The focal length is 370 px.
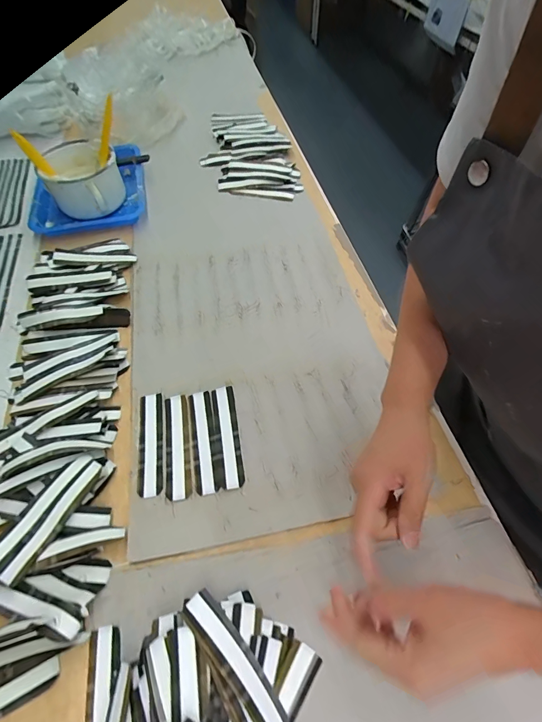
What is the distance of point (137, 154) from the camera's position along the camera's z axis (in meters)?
0.773

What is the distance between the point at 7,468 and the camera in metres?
0.456

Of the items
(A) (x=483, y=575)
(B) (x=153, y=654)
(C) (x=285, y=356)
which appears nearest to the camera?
(B) (x=153, y=654)

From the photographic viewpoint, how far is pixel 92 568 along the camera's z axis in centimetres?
40.8

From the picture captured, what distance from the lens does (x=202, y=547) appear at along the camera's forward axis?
418 millimetres

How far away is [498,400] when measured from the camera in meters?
0.296

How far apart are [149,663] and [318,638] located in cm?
16.2

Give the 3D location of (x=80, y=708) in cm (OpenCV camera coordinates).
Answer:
(-17.9, 32.7, 34.7)

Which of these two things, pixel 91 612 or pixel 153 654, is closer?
pixel 153 654

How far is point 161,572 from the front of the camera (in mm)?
406

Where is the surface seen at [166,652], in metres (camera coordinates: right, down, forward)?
(-0.094, 0.263, 0.332)

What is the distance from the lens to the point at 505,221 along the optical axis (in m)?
0.215

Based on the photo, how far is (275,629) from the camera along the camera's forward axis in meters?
0.371

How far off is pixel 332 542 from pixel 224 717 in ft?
0.584

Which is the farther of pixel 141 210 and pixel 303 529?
pixel 141 210

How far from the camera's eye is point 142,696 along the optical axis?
32.4 centimetres

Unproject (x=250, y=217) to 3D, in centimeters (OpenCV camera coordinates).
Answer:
(-4.3, -29.9, 76.6)

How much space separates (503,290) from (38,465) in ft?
1.681

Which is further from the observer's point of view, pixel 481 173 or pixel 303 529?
pixel 303 529

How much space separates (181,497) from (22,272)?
49.0 cm

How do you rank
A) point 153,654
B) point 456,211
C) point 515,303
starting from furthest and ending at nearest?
point 153,654 → point 456,211 → point 515,303

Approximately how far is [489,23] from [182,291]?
49.5cm

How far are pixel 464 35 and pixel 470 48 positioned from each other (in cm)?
6.4
